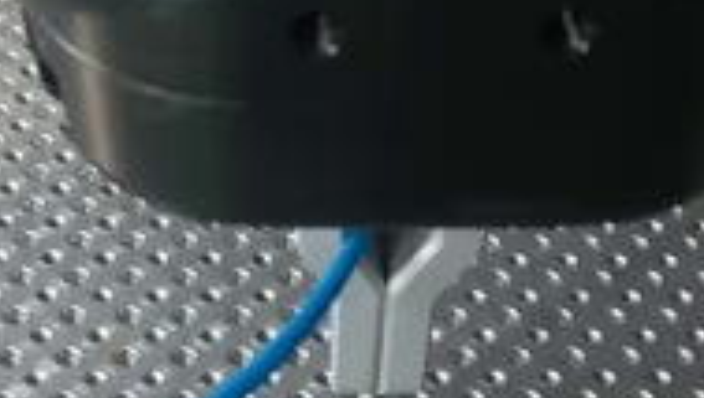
What's the depth to the point at (x=13, y=362) (inches)? Round it.
15

What's the camera depth reading for the point at (x=586, y=344) (inches)? Round it.
16

distance from the point at (x=258, y=396) to the point at (x=102, y=392) (inches)? Round it.
2

